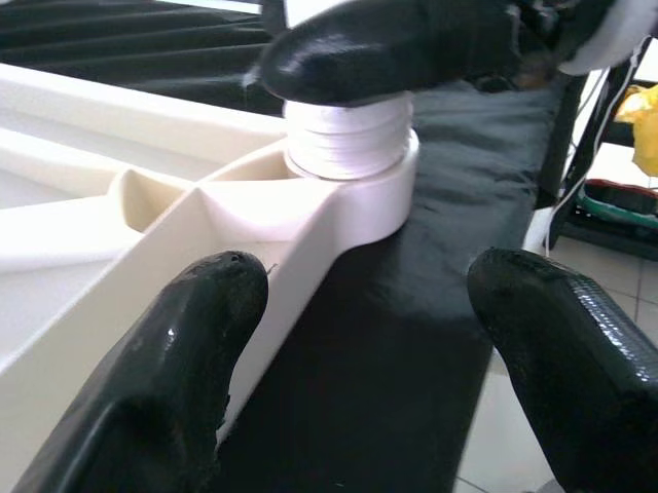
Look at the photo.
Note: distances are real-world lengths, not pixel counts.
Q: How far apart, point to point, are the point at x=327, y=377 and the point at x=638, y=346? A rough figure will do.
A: Approx. 10cm
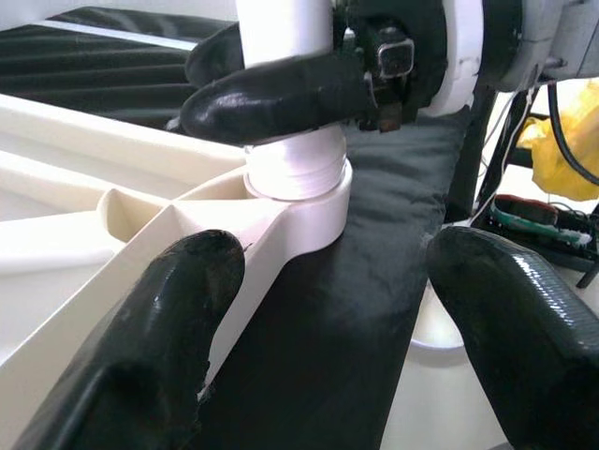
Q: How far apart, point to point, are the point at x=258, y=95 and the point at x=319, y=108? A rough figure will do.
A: Approx. 2cm
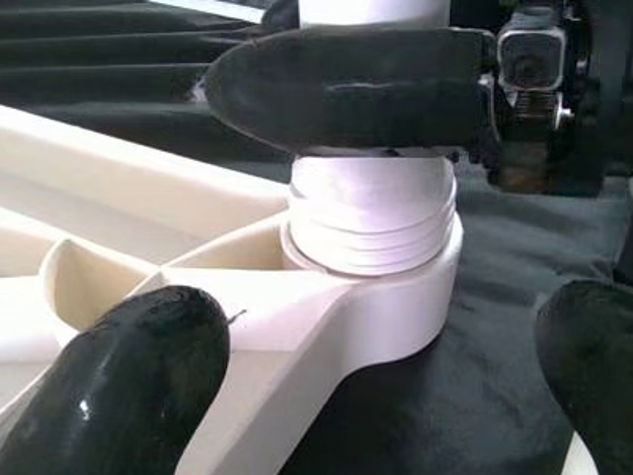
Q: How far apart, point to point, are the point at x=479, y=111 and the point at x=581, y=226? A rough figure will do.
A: Approx. 19cm
